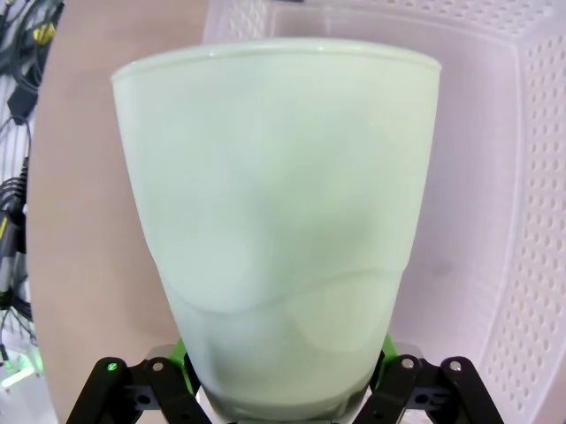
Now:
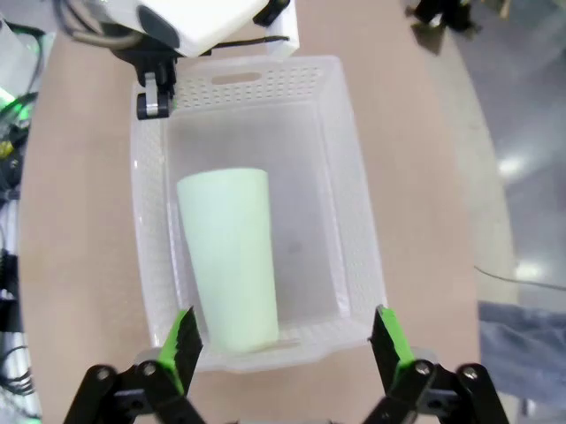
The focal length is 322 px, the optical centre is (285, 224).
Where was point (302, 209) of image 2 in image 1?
[470, 215]
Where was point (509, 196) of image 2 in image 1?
out of view
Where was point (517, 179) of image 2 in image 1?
out of view
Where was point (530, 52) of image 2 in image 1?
out of view
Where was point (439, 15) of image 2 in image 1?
out of view
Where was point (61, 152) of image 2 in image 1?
[97, 42]
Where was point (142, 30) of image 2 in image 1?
out of view
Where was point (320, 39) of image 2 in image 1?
out of view
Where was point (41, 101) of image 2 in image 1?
out of view
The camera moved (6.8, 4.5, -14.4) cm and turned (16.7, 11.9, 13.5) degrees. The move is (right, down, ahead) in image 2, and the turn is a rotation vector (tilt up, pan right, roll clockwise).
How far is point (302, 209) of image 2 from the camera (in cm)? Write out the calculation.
In image 1: (470, 215)
Lens distortion: too large to triangulate
Depth: about 36.0 cm
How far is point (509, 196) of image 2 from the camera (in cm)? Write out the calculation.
In image 1: out of view, so can't triangulate
Depth: about 139.8 cm
